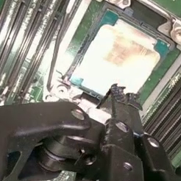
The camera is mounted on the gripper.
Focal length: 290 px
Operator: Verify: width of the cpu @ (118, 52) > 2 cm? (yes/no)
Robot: Yes.
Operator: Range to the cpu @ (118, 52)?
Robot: It's roughly 18.1 cm from the lens.
